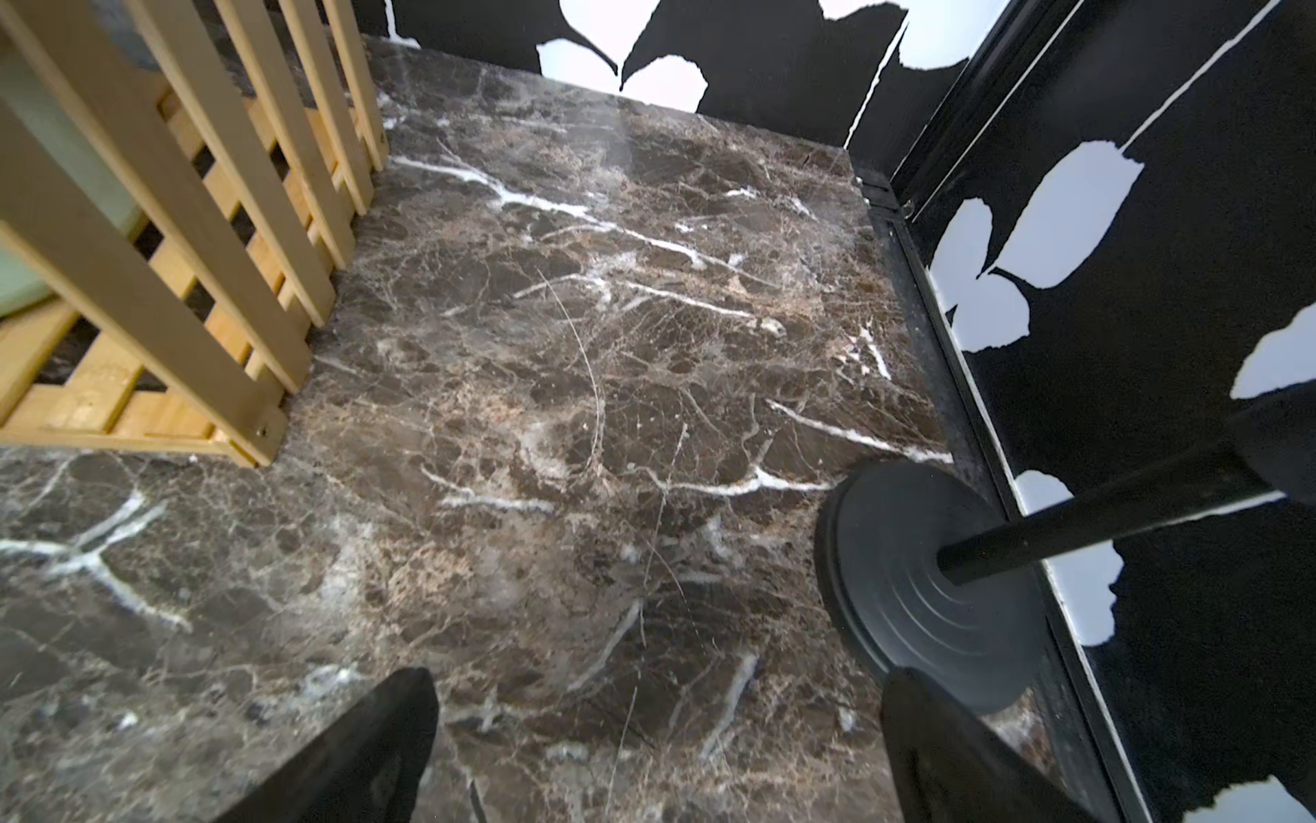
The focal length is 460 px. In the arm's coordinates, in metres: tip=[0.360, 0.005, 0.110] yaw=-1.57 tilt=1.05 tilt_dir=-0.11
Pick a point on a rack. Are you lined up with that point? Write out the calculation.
Rack: pixel (177, 234)
Going straight down, the gripper lands at: (605, 712)
Gap right in the picture ≈ -0.148 m
Gap up in the picture ≈ 0.112 m
Picture right, in the arm's axes = (cos(yaw), sin(yaw)) = (cos(-1.57), sin(-1.57)) = (0.001, -1.000)
Picture up, in the arm's axes = (-sin(yaw), cos(yaw)) = (1.000, 0.001)
Move = gap right × picture right + gap up × picture up = -0.148 × (0.001, -1.000) + 0.112 × (1.000, 0.001) = (0.112, 0.148) m
Target = tip + move = (0.360, 0.005) + (0.112, 0.148) = (0.472, 0.153) m
Distance to move = √(0.112² + 0.148²) = 0.186 m
Lined up (within 0.02 m)? 0.186 ≥ 0.02, so no
